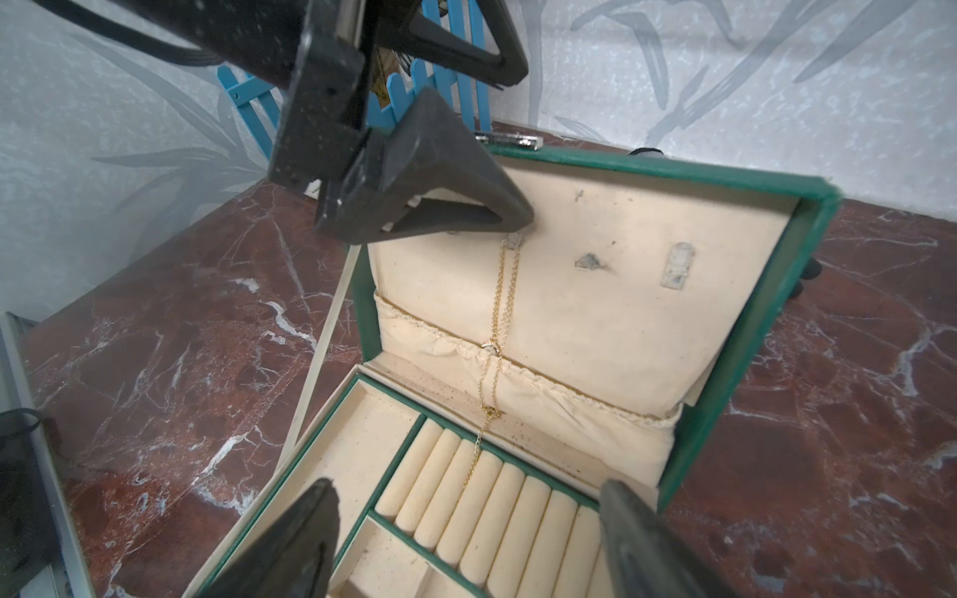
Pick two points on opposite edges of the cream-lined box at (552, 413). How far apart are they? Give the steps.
Real size: about 23.2 cm
Edge pixels: (356, 305), (678, 483)
Size in the image = sqrt((678 - 356)^2 + (483 - 305)^2) = 368 px
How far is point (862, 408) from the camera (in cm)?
25.9
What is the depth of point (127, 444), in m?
0.330
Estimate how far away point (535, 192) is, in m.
0.161
